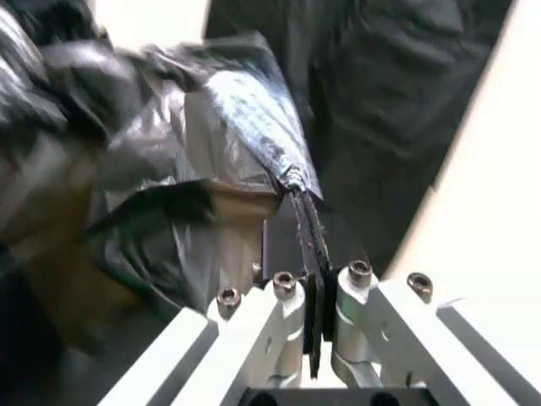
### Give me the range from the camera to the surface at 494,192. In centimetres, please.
In this image, the depth of the surface at 494,192 is roughly 28.9cm.

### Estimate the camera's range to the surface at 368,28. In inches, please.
Measured from the camera, the surface at 368,28 is 12.1in away.

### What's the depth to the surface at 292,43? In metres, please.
Along the camera's viewing axis, the surface at 292,43 is 0.355m out.

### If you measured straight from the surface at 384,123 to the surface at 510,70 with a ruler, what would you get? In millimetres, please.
The 3D distance between the surface at 384,123 and the surface at 510,70 comes to 124mm.

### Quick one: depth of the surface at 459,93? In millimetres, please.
From where the picture was taken, the surface at 459,93 is about 271mm away.

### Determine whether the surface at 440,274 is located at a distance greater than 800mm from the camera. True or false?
False

